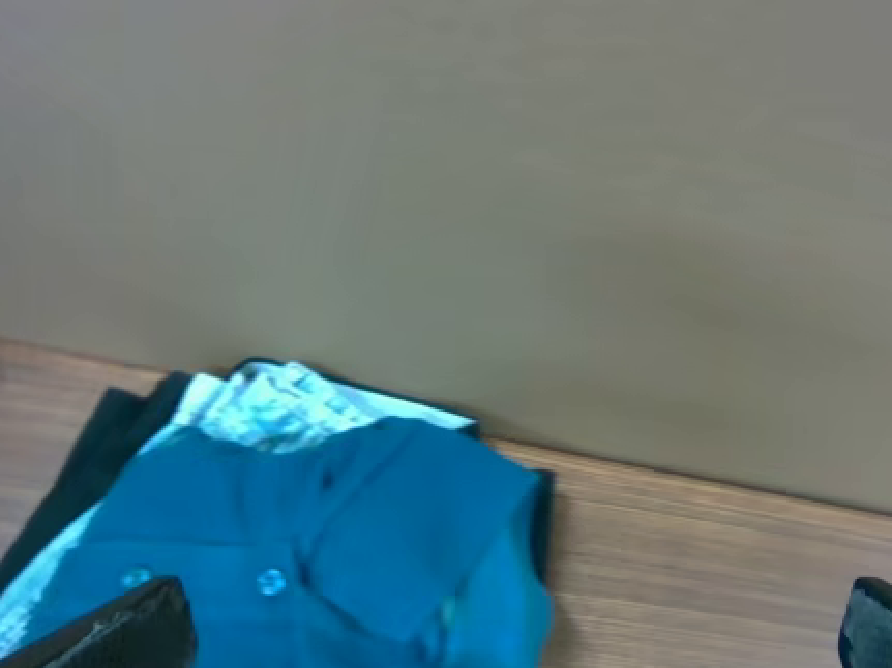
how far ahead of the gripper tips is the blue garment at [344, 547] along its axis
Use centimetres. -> 17.2 cm.
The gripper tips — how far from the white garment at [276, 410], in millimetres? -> 331 mm.
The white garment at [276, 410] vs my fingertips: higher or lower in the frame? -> Higher.
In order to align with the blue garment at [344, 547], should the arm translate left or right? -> Left.
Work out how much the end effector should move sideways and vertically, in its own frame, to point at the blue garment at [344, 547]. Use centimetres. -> 8.1 cm to the left, then 13.6 cm down.
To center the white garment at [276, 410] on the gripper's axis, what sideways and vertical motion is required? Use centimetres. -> 14.4 cm to the left, then 12.1 cm down.
